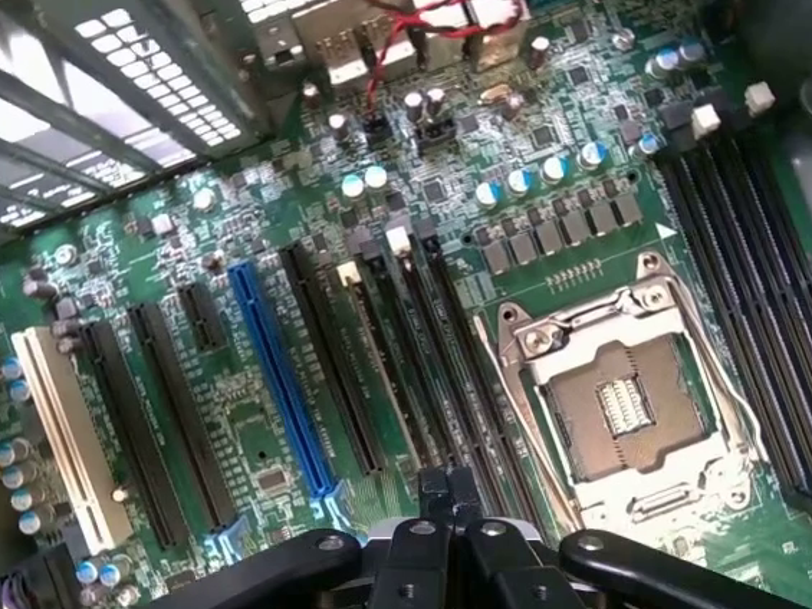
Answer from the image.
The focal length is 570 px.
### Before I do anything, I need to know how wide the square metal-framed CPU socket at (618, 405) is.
7.0 cm

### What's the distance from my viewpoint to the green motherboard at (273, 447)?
21.6 cm

